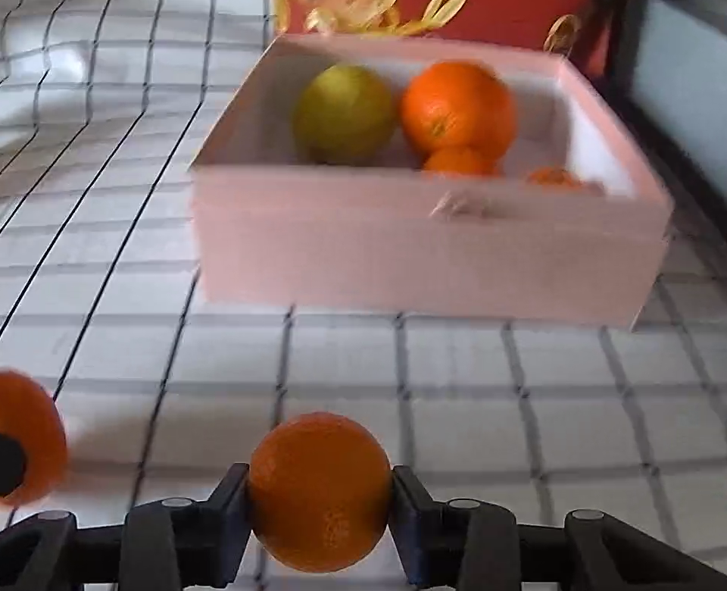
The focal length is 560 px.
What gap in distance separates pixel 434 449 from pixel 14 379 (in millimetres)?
144

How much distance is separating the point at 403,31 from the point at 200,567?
1.155ft

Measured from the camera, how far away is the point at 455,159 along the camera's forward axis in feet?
0.930

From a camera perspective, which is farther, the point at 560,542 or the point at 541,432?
the point at 541,432

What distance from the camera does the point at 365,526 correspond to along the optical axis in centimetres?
11.9

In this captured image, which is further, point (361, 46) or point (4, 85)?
point (4, 85)

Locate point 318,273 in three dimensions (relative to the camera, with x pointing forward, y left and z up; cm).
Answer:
(23.3, 1.8, 0.9)

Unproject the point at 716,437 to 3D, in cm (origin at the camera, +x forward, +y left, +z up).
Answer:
(19.8, -15.0, -5.6)

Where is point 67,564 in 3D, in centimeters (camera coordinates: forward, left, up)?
(6.9, 4.4, -4.0)

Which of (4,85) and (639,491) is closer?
(639,491)

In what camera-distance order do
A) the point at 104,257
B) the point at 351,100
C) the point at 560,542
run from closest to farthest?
the point at 560,542, the point at 104,257, the point at 351,100

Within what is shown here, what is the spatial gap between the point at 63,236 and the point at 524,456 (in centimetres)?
26.6

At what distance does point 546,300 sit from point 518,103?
0.625ft

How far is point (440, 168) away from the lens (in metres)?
0.283

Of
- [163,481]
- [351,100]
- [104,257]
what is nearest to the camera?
[163,481]

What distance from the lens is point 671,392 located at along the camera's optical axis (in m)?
0.216

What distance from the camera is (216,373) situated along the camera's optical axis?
0.716 feet

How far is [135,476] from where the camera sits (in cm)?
17.9

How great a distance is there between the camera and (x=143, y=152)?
1.198 feet

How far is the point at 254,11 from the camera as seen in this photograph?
443 millimetres

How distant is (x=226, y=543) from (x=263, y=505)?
0.066ft

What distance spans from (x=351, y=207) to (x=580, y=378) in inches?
4.57

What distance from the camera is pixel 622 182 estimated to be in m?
0.253
